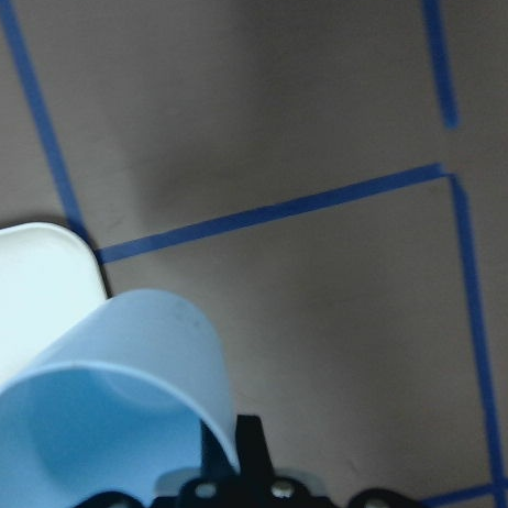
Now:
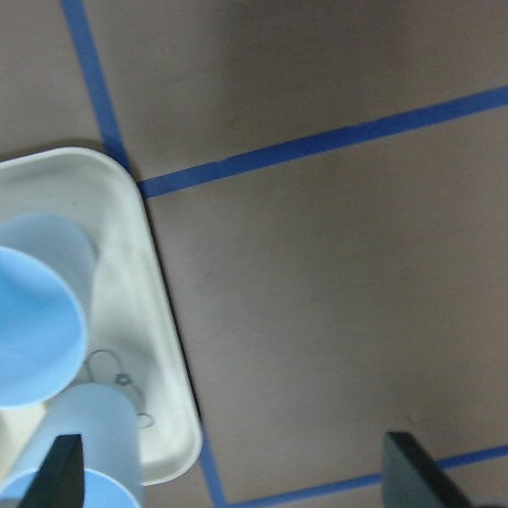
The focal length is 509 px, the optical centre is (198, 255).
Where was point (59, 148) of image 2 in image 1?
[29, 223]
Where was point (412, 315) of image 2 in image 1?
[341, 367]
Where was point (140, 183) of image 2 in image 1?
[97, 251]
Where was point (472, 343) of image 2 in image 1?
[398, 394]
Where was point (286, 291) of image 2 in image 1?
[226, 345]
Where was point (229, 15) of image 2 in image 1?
[166, 118]
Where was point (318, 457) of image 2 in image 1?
hidden
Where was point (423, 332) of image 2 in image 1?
[353, 383]
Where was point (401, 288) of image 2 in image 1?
[329, 343]
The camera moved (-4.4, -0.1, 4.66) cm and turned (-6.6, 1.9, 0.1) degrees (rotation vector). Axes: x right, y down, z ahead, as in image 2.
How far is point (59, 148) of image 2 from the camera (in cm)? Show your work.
In image 1: (29, 223)
Lens distortion: small
With the camera's turn undone = (29, 223) rotated by (6.6, -1.9, -0.1) degrees = (7, 163)
Parallax in x = 7 - 59 = -52 px
Pixels from centre = 7 - 198 = -191 px
Depth = (focal length * move right - pixels from centre * move ahead) / parallax = (509 * (-4.4) - (-191) * 4.66) / (-52) = (-2239.6 - (-890.06)) / (-52) = -1349.54 / (-52) = 26.0 cm
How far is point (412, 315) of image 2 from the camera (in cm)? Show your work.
In image 1: (341, 367)
Lens distortion: small
With the camera's turn undone = (341, 367) rotated by (6.6, -1.9, -0.1) degrees = (321, 306)
Parallax in x = 321 - 412 = -91 px
Pixels from centre = 321 - 198 = 123 px
Depth = (focal length * move right - pixels from centre * move ahead) / parallax = (509 * (-4.4) - 123 * 4.66) / (-91) = (-2239.6 - 573.18) / (-91) = -2812.78 / (-91) = 30.9 cm
